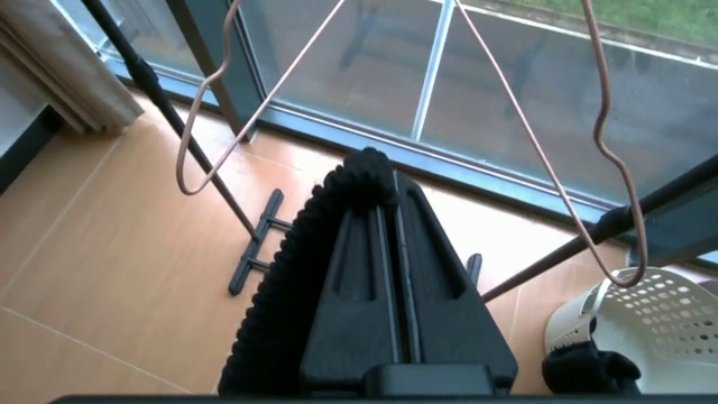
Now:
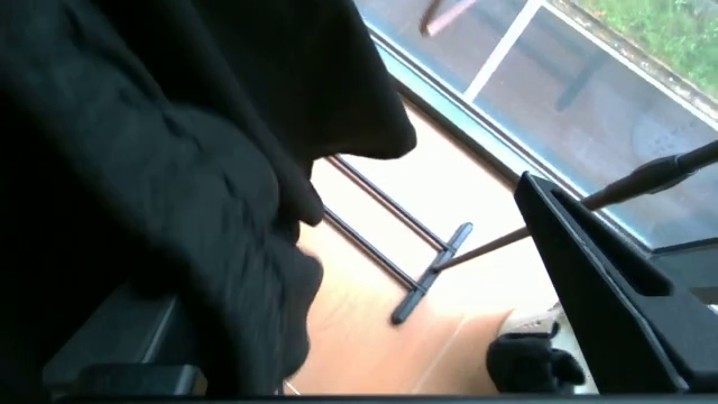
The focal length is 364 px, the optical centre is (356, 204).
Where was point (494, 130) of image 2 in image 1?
[463, 162]
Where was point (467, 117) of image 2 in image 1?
[433, 159]
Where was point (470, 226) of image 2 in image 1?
[479, 256]
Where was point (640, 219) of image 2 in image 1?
[620, 193]
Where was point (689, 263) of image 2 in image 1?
[679, 218]
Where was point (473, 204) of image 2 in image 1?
[473, 235]
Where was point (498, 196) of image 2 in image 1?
[491, 218]
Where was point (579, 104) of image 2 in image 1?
[527, 122]
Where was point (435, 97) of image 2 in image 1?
[401, 153]
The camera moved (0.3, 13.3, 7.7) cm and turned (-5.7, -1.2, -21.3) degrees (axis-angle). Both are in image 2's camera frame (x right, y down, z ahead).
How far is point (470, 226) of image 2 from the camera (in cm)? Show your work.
Match in image 1: (479, 256)
Lens distortion: small
With the camera's turn undone = (479, 256) rotated by (5.7, 1.2, 21.3) degrees = (465, 263)
Shift in y = 263 - 226 = 37 px
Pixels from centre = 263 - 204 = 59 px
Depth = (focal length × move down - pixels from centre × move ahead) / shift = (364 × 13.3 - 59 × 7.7) / 37 = (4841.2 - 454.3) / 37 = 4386.9 / 37 = 118.6 cm
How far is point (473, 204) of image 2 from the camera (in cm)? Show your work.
Match in image 1: (473, 235)
Lens distortion: small
With the camera's turn undone = (473, 235) rotated by (5.7, 1.2, 21.3) degrees = (468, 241)
Shift in y = 241 - 204 = 37 px
Pixels from centre = 241 - 204 = 37 px
Depth = (focal length × move down - pixels from centre × move ahead) / shift = (364 × 13.3 - 37 × 7.7) / 37 = (4841.2 - 284.9) / 37 = 4556.3 / 37 = 123.1 cm
